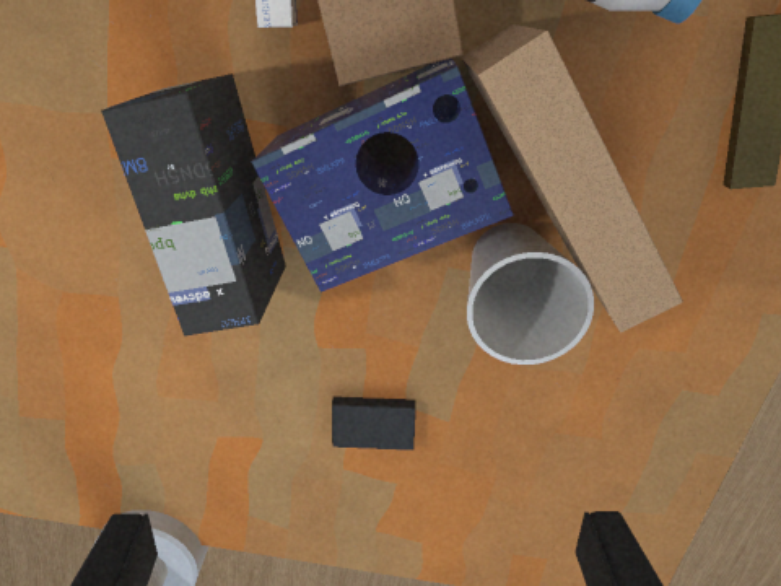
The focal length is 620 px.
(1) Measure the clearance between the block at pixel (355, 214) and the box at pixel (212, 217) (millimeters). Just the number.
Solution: 16
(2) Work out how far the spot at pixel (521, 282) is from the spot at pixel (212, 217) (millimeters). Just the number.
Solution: 205
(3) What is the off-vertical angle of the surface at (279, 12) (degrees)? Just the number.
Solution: 90
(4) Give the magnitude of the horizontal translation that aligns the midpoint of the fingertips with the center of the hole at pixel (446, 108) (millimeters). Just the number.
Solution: 46
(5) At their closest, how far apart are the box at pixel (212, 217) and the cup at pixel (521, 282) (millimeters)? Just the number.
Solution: 113
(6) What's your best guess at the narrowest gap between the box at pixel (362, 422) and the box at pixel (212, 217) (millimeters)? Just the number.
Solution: 107
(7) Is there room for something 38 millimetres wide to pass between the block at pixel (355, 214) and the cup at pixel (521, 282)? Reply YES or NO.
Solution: NO.
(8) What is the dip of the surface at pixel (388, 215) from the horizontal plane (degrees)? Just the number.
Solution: 0
